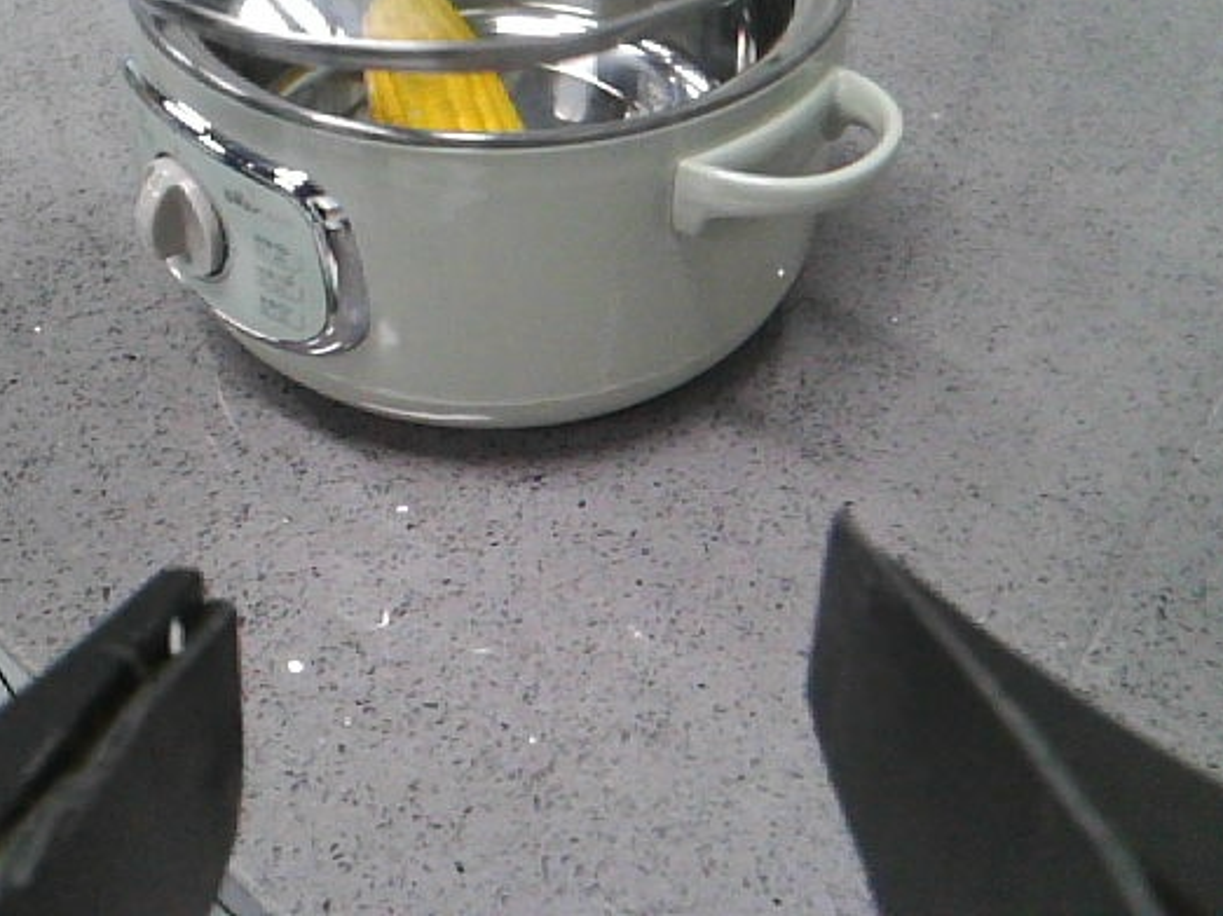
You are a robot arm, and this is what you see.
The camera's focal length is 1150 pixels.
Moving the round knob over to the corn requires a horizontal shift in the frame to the right.
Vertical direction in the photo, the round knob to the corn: up.
